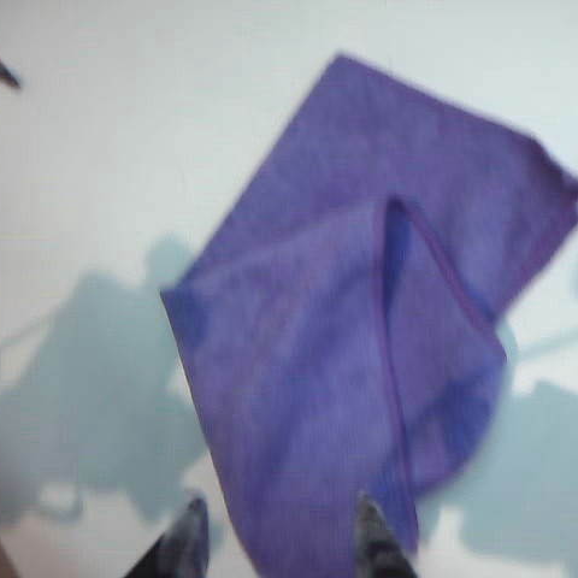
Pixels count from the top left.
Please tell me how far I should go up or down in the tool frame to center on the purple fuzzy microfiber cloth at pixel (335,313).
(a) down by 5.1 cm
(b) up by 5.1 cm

a

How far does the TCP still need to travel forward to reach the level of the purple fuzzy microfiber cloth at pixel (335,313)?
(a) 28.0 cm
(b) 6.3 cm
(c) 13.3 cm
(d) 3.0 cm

c

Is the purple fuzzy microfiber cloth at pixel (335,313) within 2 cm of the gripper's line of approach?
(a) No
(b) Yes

a

